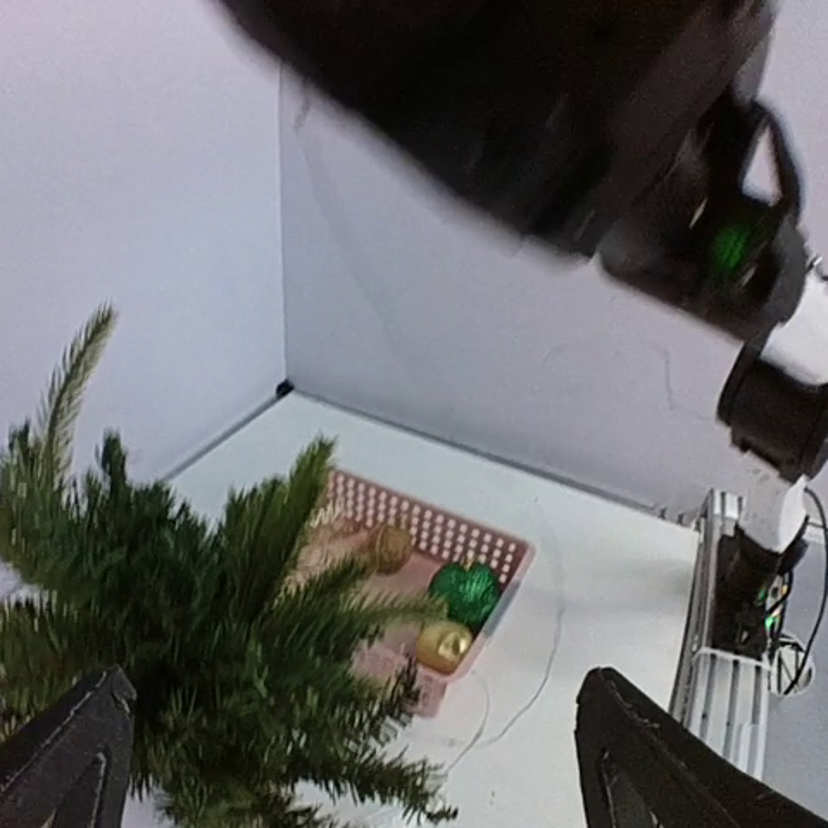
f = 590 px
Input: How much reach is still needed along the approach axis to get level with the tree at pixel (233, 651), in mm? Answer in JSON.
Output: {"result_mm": 97}
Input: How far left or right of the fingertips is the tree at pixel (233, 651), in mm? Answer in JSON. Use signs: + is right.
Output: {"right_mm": -51}
